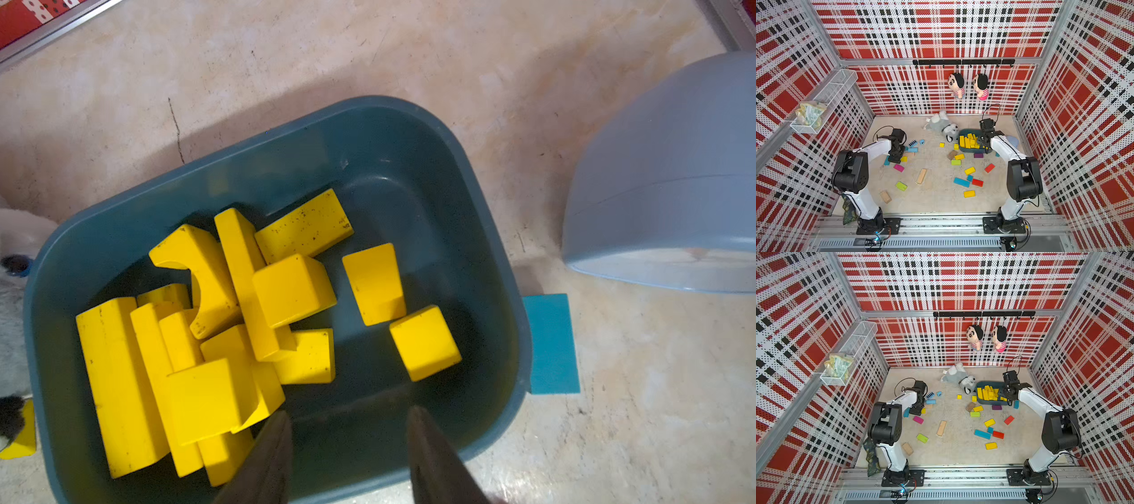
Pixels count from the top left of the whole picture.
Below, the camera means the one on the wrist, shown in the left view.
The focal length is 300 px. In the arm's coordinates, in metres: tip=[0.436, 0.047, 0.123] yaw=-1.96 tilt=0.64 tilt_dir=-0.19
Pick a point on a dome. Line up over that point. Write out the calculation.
Dome: pixel (675, 187)
Where the gripper would land: (371, 376)
Gap right in the picture ≈ 0.118 m
Gap up in the picture ≈ 0.080 m
Picture right, in the arm's axes = (cos(yaw), sin(yaw)) = (cos(-1.96), sin(-1.96)) = (-0.379, -0.925)
Picture up, in the arm's axes = (-sin(yaw), cos(yaw)) = (0.925, -0.379)
Move = gap right * picture right + gap up * picture up = 0.118 * (-0.379, -0.925) + 0.080 * (0.925, -0.379) = (0.029, -0.139) m
Goal = tip + move = (0.436, 0.047) + (0.029, -0.139) = (0.465, -0.092) m
Length of the move = sqrt(0.029^2 + (-0.139)^2) = 0.142 m
Already lined up (within 0.02 m)? 0.142 >= 0.02, so no
